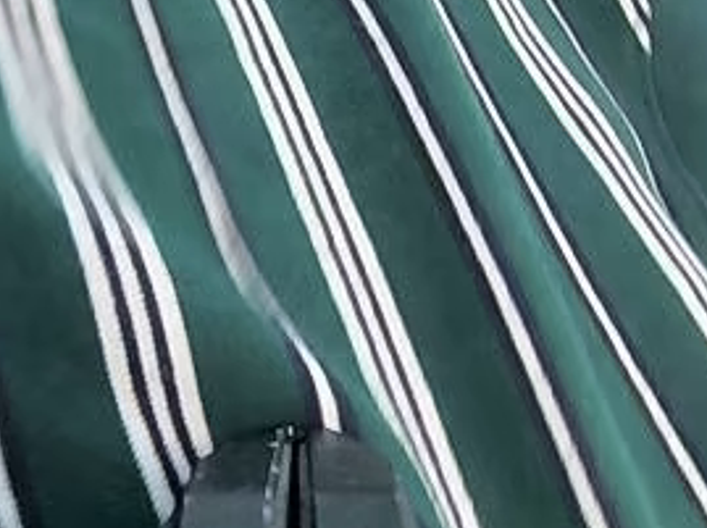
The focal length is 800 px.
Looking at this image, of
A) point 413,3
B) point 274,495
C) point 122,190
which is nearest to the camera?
point 274,495

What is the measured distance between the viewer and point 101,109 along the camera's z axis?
0.113 m

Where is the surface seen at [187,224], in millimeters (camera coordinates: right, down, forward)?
(-22, -5, 109)

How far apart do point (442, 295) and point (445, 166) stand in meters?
0.027

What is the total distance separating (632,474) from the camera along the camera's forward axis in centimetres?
11.5

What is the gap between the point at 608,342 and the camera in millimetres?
131

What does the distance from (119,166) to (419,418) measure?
0.052 m

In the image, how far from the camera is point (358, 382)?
0.107 m

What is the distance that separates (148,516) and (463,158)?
85 millimetres

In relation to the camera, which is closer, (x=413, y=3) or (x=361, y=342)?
(x=361, y=342)

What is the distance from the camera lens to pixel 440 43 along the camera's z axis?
16.1 centimetres

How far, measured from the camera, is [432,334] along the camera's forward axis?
11.7 cm

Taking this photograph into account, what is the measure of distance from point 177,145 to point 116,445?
0.049 meters

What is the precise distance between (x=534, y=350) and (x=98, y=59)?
0.076 meters

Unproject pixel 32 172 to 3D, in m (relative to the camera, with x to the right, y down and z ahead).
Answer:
(-0.039, -0.011, 0.099)

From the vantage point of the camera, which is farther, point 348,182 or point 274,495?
point 348,182

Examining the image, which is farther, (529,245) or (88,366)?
(529,245)

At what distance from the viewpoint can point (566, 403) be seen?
4.63 inches

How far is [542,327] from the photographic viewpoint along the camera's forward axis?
0.410 feet

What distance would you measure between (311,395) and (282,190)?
0.121 ft

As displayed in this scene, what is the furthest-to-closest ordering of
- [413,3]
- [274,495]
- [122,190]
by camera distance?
[413,3] → [122,190] → [274,495]

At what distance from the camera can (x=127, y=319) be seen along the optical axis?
0.094 meters

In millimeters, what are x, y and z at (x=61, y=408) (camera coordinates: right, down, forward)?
(-32, 16, 85)
